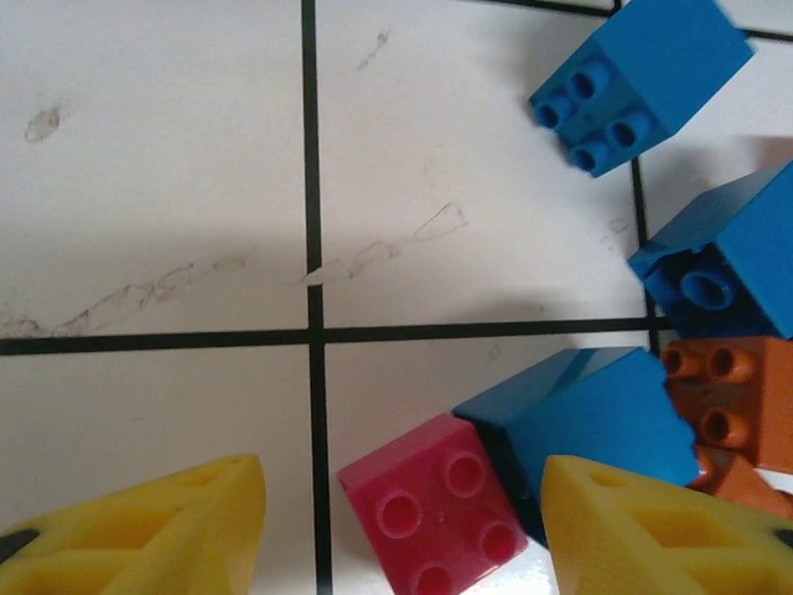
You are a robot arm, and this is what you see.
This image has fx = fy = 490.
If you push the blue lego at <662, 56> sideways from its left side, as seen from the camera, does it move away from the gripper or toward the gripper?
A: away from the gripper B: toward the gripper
A

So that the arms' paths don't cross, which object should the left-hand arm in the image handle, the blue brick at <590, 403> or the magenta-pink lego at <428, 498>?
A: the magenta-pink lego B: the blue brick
A

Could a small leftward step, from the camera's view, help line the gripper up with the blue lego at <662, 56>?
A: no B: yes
A

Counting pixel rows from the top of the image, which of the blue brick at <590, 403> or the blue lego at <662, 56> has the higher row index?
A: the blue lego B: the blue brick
B

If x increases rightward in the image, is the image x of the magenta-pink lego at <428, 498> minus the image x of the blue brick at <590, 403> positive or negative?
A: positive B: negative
B

